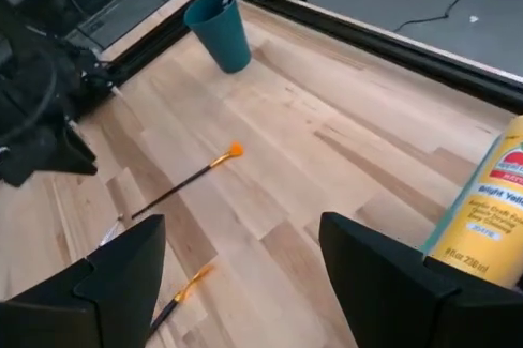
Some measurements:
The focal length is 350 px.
- If the aim is to nudge the yellow bottle at x=498, y=228 so it ends up nearer the dark teal cup, should the gripper contact the yellow bottle at x=498, y=228 on its left or right side from the camera's perspective?
1. left 2. right
- 2. right
- If the dark teal cup is towed to the left on screen, is it being pulled toward the yellow bottle at x=498, y=228?
1. no 2. yes
- 1. no
- Using a heat-style depth colormap where near is light and far is dark, would the yellow bottle at x=498, y=228 or the dark teal cup be the lighter patch? Select the dark teal cup or the yellow bottle at x=498, y=228.
1. the dark teal cup 2. the yellow bottle
- 2. the yellow bottle
- Would an on-camera flash light the yellow bottle at x=498, y=228 more strongly than the dark teal cup?
1. no 2. yes
- 2. yes
